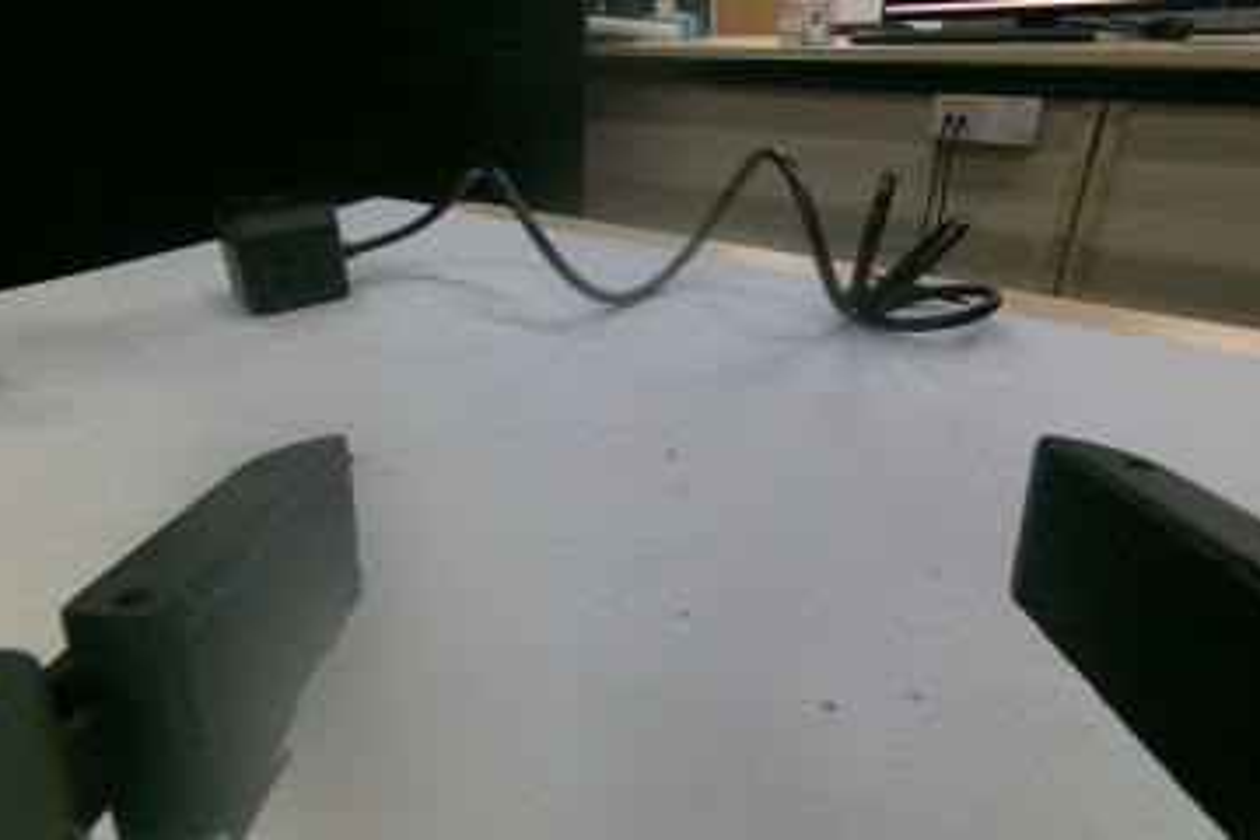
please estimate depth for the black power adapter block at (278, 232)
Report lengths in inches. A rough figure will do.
Close to 17 in.
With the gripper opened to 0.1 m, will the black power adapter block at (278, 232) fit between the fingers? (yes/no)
Yes.
